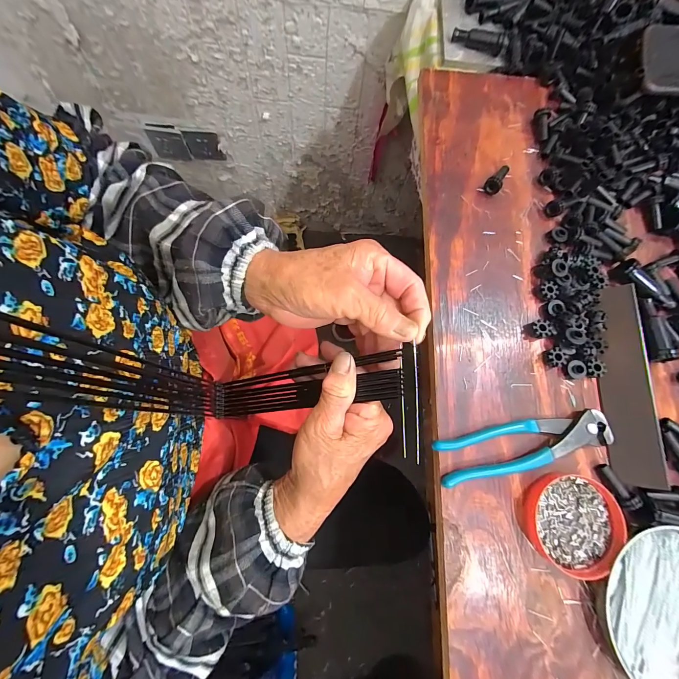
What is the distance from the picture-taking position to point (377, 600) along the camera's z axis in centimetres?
90.2

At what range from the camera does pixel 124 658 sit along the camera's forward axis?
8.27 inches

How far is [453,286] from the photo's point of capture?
330 millimetres

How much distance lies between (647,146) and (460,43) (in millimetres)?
269

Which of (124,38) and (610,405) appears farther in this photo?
(124,38)

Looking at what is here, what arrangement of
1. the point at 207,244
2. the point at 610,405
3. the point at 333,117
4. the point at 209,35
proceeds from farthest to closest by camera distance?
1. the point at 333,117
2. the point at 209,35
3. the point at 610,405
4. the point at 207,244

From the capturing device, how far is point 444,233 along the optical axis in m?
0.344

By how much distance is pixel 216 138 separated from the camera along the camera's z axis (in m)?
0.799

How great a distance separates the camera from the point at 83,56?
2.029 ft

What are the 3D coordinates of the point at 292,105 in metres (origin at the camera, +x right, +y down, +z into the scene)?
(-0.107, -0.532, 0.712)

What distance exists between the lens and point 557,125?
373 mm

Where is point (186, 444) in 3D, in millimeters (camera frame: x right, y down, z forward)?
(-133, 91, 272)

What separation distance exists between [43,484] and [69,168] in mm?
203

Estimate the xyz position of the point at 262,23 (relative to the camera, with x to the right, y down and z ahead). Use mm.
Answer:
(-137, -561, 556)

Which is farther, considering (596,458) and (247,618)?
(596,458)

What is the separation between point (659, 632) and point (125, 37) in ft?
3.614

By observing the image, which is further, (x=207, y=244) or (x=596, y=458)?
(x=596, y=458)

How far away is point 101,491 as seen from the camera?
0.591ft

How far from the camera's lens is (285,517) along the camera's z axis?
23.7 cm

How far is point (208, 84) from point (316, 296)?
0.744 metres

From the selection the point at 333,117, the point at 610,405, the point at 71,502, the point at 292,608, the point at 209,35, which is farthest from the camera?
the point at 292,608

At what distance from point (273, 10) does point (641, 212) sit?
2.124 feet

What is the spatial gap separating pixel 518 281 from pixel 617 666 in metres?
0.346
